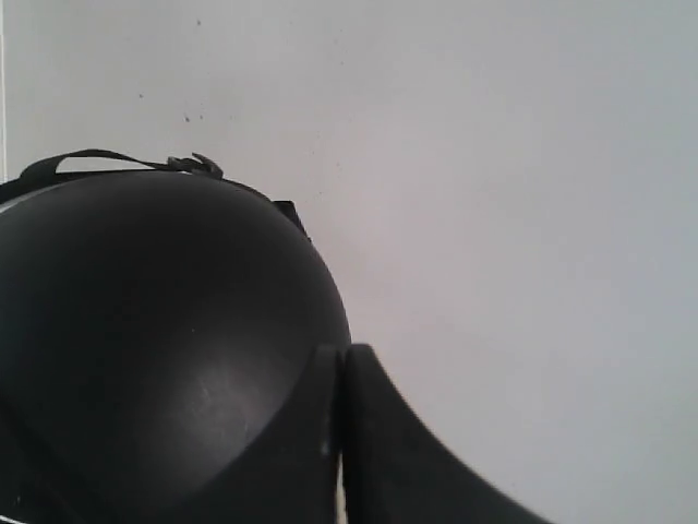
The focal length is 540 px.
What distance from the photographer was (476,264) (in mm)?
630

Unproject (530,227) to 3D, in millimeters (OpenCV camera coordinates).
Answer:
(200, -9, 589)

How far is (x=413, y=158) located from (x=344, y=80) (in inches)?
4.95

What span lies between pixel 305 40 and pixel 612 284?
1.446ft

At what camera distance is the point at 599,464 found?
63.7cm

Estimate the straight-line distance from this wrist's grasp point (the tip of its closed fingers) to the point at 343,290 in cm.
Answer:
61.6

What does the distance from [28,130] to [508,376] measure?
2.746ft

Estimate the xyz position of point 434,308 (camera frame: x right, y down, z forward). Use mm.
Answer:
(110, 91, 676)

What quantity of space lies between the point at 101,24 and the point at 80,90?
0.110 m

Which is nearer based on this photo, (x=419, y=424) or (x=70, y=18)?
(x=419, y=424)

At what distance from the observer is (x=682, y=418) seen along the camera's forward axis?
1.869ft

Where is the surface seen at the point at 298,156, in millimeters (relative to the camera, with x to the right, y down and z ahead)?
(-64, -103, 699)

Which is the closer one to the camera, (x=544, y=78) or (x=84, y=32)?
(x=544, y=78)

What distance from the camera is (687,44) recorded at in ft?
1.611

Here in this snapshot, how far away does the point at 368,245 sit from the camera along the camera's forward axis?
2.271ft

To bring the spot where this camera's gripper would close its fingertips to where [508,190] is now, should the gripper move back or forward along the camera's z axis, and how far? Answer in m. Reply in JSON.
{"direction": "forward", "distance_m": 0.470}

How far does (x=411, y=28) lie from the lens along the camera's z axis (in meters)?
0.591

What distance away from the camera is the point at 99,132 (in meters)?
0.834

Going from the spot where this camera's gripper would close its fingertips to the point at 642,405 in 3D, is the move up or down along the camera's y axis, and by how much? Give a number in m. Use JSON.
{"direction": "down", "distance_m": 0.151}

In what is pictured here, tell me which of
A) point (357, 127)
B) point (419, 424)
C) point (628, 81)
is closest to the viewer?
point (419, 424)

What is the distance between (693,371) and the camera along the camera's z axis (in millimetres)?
549

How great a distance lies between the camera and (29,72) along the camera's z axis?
852 mm

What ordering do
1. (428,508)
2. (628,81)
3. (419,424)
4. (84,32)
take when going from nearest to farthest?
(428,508), (419,424), (628,81), (84,32)

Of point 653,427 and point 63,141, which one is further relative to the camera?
point 63,141

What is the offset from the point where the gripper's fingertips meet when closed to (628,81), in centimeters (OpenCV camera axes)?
(26.8, -17.9, 39.6)

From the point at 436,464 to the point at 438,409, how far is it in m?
0.691

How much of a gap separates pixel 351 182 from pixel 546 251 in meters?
0.244
